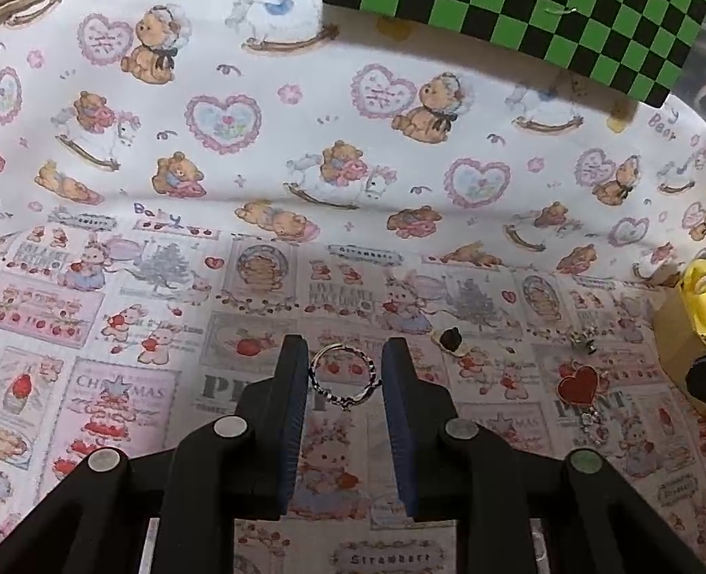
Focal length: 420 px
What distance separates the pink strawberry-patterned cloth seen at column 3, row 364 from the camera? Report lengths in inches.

5.7 inches

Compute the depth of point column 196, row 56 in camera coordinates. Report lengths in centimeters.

15.2 centimeters

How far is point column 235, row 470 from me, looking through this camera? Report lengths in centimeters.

7.0 centimeters

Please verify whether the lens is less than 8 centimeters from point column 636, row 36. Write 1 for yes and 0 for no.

0

